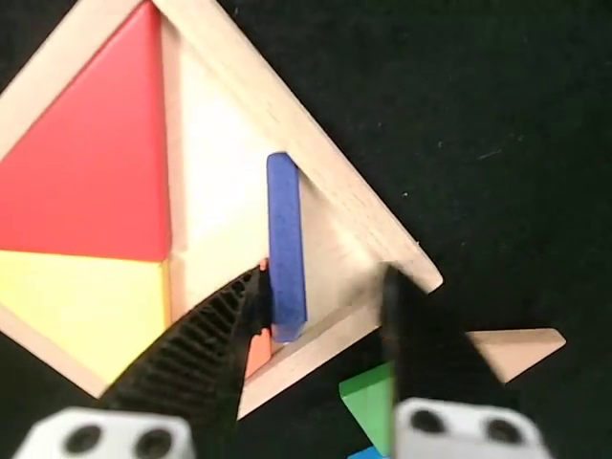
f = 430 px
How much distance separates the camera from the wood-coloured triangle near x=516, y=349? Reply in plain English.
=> About 14.6 cm.
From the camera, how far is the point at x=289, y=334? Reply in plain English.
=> I'd say 12.6 cm.
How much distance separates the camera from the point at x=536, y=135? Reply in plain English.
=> Around 12.2 cm.
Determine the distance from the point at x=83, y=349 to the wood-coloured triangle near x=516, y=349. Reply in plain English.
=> I'd say 14.9 cm.
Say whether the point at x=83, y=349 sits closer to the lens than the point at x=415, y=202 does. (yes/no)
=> No.
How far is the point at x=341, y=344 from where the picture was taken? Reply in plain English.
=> Estimated at 14.5 cm.
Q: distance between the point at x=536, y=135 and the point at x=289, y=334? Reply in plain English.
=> About 9.0 cm apart.
